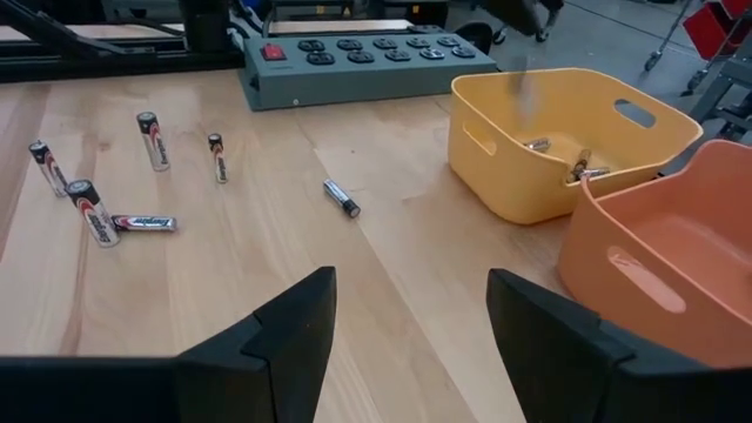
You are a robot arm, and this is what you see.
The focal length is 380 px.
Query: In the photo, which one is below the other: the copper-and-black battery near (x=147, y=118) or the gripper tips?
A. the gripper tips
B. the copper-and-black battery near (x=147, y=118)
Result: A
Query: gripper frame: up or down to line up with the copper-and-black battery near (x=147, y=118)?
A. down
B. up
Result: B
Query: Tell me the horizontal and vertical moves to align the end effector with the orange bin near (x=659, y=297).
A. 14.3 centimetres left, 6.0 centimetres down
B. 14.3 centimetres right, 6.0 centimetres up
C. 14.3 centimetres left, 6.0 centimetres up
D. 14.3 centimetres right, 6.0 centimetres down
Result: D
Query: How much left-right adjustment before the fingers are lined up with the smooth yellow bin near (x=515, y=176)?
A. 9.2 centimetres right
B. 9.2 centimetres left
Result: A
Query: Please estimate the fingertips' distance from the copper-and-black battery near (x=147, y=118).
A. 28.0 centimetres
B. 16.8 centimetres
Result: A
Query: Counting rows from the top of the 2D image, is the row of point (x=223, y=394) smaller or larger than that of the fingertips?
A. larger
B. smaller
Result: A
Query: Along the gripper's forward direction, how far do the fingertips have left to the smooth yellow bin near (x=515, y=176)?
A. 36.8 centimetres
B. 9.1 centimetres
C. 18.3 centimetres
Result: C
